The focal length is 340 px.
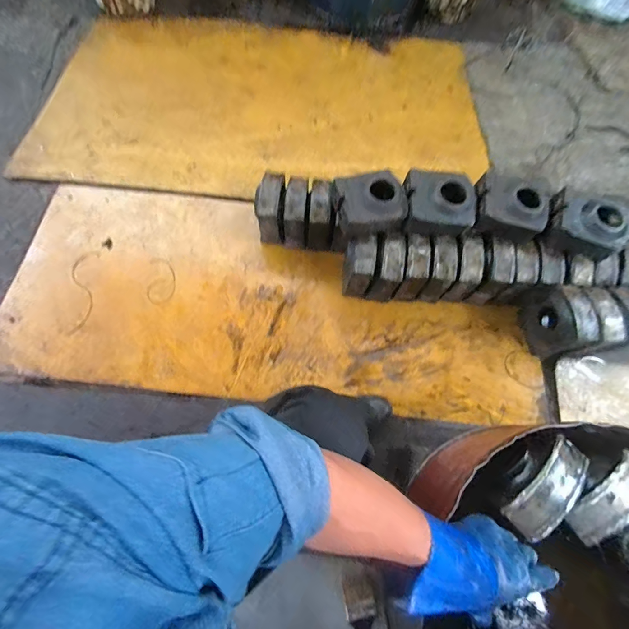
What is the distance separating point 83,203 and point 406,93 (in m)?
1.398

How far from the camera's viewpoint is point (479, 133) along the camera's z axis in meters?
1.396

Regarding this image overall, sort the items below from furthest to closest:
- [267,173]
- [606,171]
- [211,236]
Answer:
[606,171] > [211,236] > [267,173]

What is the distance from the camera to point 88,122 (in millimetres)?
1339

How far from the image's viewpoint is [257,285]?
1094mm

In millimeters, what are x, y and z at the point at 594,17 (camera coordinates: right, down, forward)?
(1504, -1594, 1820)

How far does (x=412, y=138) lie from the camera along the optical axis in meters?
1.389

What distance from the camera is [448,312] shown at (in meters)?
1.091

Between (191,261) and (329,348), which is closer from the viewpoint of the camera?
(329,348)

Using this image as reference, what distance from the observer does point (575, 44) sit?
165.8cm

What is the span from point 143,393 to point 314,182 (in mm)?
801

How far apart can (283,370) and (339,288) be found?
33.1cm

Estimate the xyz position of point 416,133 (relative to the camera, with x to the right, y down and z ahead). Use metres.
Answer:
(0.420, -0.746, 1.399)

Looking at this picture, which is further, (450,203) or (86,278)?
(86,278)

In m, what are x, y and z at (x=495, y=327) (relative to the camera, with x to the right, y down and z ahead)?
(0.584, 0.043, 1.093)

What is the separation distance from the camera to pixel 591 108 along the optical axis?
5.261 feet

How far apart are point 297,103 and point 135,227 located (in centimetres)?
86.2

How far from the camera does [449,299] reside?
1098 millimetres

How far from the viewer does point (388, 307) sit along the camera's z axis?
1093 millimetres

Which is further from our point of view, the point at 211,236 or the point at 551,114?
the point at 551,114

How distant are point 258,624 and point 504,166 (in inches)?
64.28

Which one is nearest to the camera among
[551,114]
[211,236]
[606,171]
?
[211,236]

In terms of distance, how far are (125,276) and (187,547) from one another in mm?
1106
